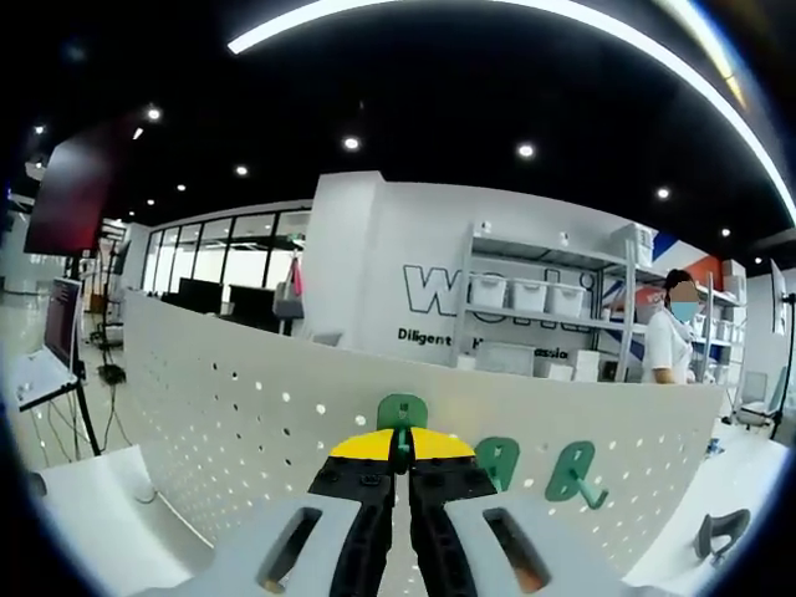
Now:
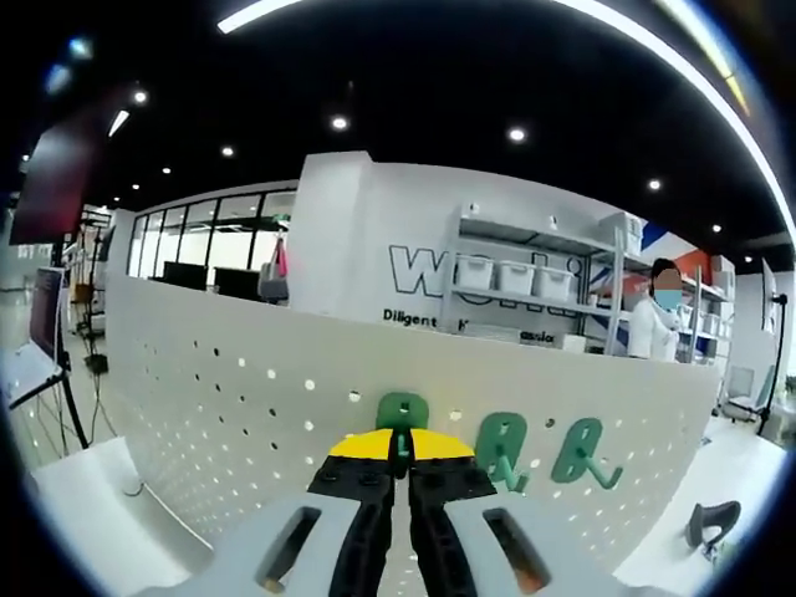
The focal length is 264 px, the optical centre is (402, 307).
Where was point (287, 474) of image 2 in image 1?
[299, 486]
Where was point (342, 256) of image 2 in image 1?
[357, 276]
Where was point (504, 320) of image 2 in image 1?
[518, 337]
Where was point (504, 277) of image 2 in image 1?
[517, 295]
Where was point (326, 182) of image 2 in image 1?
[339, 201]
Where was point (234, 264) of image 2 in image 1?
[249, 282]
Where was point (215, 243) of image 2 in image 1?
[230, 260]
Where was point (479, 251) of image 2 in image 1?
[492, 269]
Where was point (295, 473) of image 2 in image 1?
[306, 487]
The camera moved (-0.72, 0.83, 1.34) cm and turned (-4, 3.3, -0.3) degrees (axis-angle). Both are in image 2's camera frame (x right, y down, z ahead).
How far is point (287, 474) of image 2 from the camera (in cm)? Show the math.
In image 1: (299, 486)
Lens distortion: too large to triangulate
Depth by eye ~ 13.7 cm
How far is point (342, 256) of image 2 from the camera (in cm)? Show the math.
In image 1: (357, 276)
Lens distortion: small
With the camera's turn undone = (357, 276) rotated by (4, -3.3, 0.3) degrees = (341, 256)
Parallax in x = 341 - 342 = -1 px, too small to triangulate
Depth by eye ~ 237.6 cm
